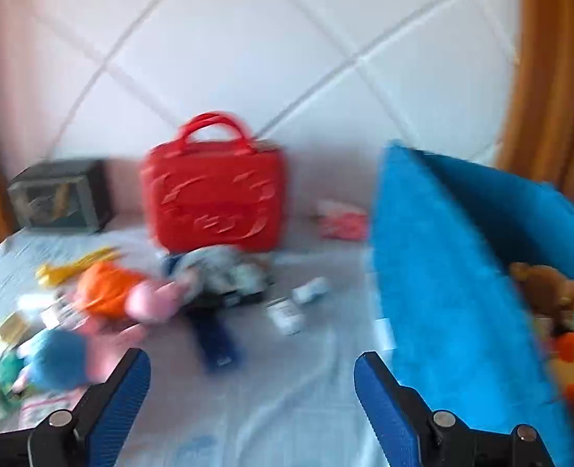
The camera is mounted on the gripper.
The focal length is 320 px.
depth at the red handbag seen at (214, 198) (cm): 61.2
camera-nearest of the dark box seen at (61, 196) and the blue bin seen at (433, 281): blue bin
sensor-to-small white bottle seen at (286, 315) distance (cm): 53.1
